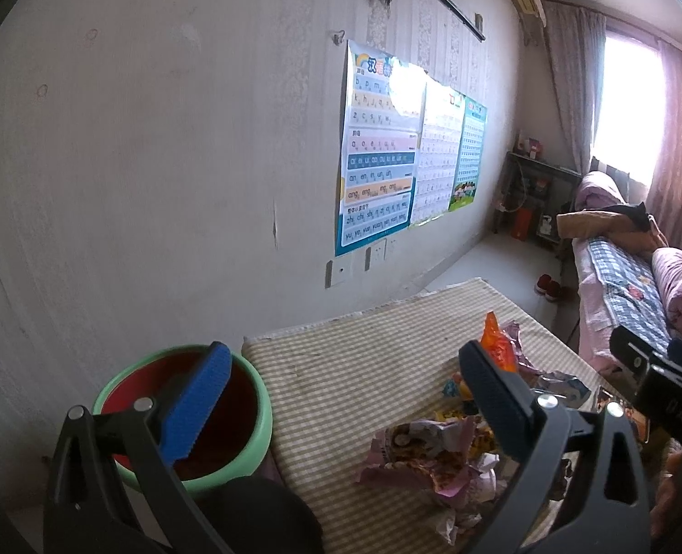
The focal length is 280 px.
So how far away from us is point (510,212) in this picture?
The depth is 6.8 feet.

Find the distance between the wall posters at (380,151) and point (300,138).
About 1.0 feet.

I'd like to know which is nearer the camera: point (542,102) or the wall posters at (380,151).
It's the wall posters at (380,151).

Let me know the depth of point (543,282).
I'd say 4.6 feet.

